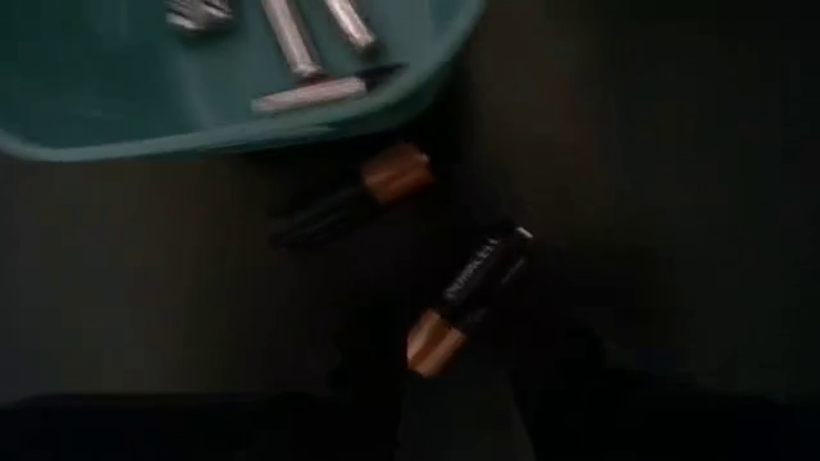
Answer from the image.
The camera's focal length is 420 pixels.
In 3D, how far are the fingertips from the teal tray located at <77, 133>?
3.8 inches.

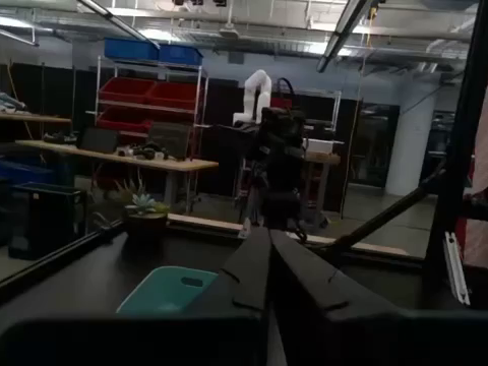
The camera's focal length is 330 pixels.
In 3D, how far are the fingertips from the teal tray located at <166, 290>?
16.0 inches.

